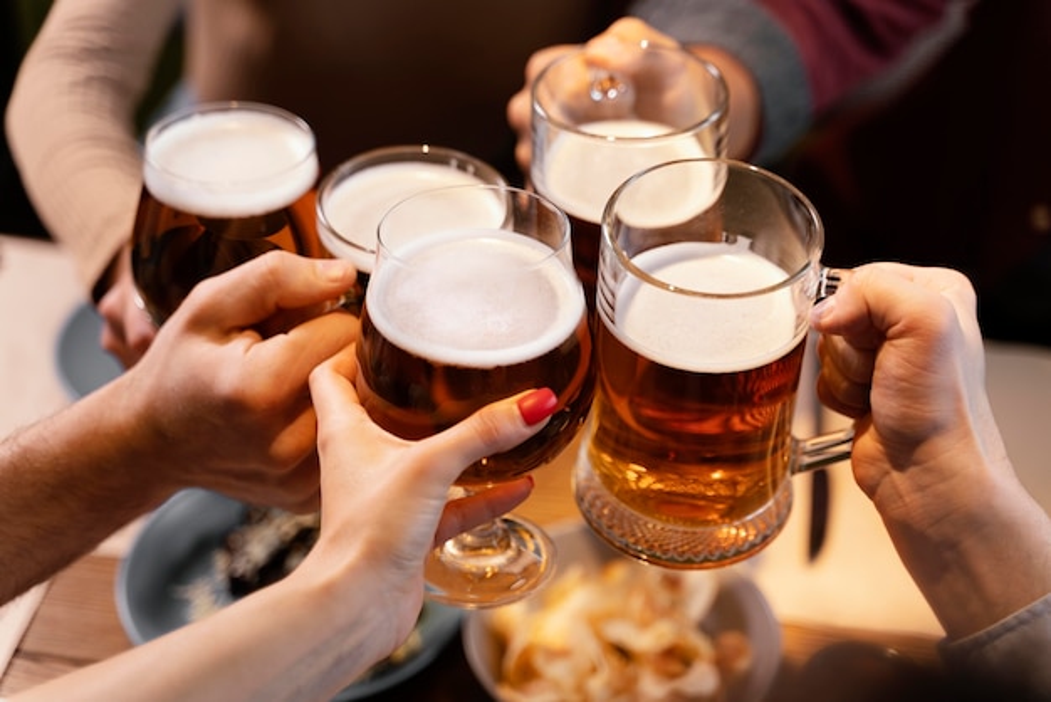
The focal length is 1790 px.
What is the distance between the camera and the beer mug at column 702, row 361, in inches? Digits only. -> 24.3
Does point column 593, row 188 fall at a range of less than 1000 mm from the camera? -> Yes
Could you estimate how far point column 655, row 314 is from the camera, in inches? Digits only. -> 24.7
